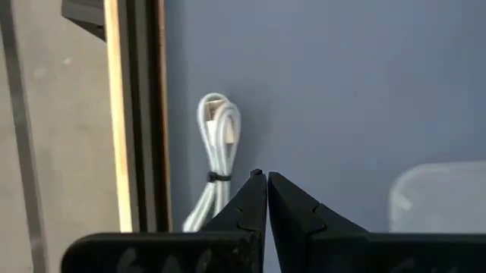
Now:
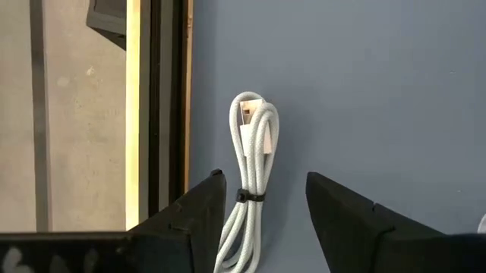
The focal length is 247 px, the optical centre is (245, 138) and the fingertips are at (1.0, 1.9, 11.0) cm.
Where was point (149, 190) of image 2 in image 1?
[139, 175]
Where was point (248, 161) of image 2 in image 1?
[215, 150]
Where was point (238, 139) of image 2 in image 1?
[205, 132]
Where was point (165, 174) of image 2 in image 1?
[151, 162]
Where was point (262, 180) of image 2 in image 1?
[227, 165]
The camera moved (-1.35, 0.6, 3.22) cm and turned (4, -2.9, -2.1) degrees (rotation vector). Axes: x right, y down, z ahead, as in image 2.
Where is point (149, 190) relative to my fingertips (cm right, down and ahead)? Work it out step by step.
In image 1: (139, 175)
Lens distortion: small
With the camera's turn undone = (139, 175) rotated by (-4, 2.9, 2.1) degrees = (151, 188)
Disparity in x = 151 - 149 = 2 px, too small to triangulate
Depth by eye: about 13.7 cm
Right of the camera = (x - centre x) * depth / focal length = (149 - 245) * 13.7 / 247 = -5.3 cm
Down from the camera = (y - centre y) * depth / focal length = (190 - 138) * 13.7 / 247 = 2.9 cm
Offset = (right, down, depth) - fingertips = (-5.3, 2.9, 13.7) - (1.0, 1.9, 11.0) = (-6.3, 1.0, 2.7) cm
Between the fingers? no
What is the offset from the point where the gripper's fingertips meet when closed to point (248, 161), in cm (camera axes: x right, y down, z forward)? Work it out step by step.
In image 1: (215, 150)
Lens distortion: small
With the camera's turn undone = (215, 150) rotated by (-4, 2.9, 2.1) degrees = (227, 166)
Disparity in x = 227 - 248 = -21 px
Pixels from centre = 227 - 245 = -18 px
Depth = (focal length * move right - pixels from centre * move ahead) / disparity = (247 * (-1.35) - (-18) * 3.22) / (-21) = (-333.45 - (-57.96)) / (-21) = -275.49 / (-21) = 13.1 cm
Right of the camera = (x - centre x) * depth / focal length = (248 - 245) * 13.1 / 247 = 0.2 cm
Down from the camera = (y - centre y) * depth / focal length = (161 - 138) * 13.1 / 247 = 1.2 cm
Offset = (right, down, depth) - fingertips = (0.2, 1.2, 13.1) - (1.0, 1.9, 11.0) = (-0.8, -0.7, 2.1) cm
Between the fingers? no
